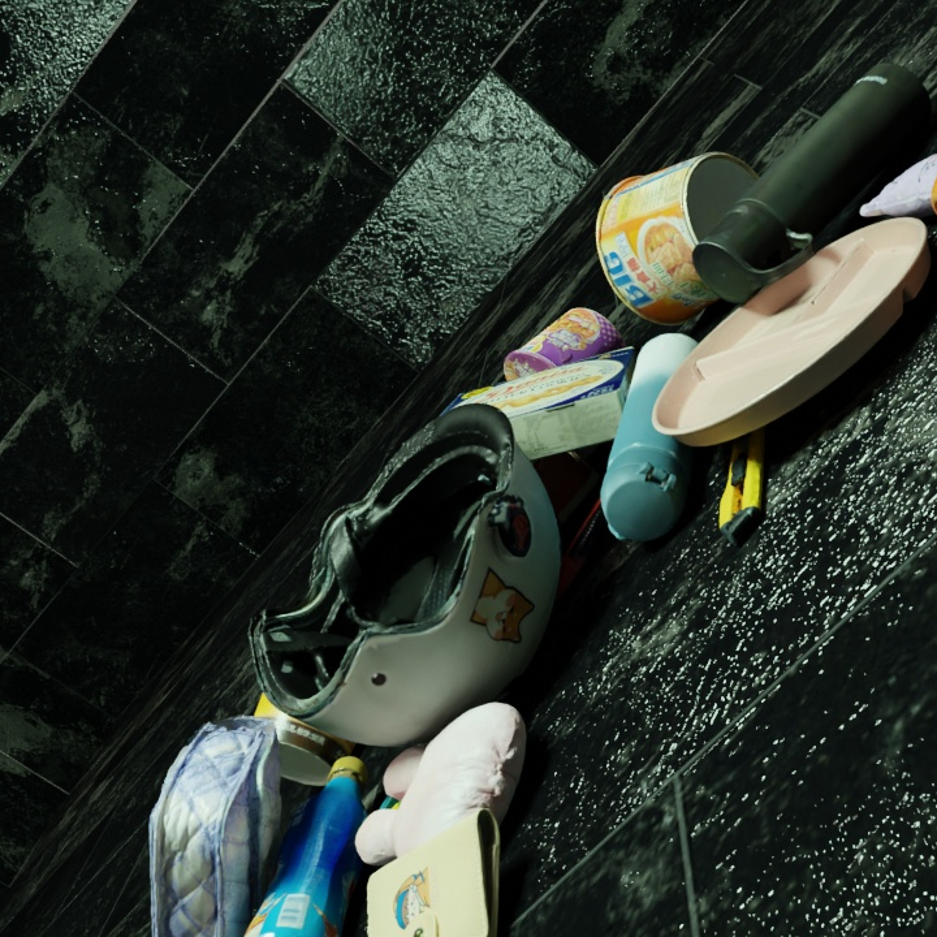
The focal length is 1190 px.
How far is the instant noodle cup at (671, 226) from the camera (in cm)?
112.2
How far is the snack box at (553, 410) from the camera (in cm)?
107.1
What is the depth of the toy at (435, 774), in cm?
78.9
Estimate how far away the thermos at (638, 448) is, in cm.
92.4
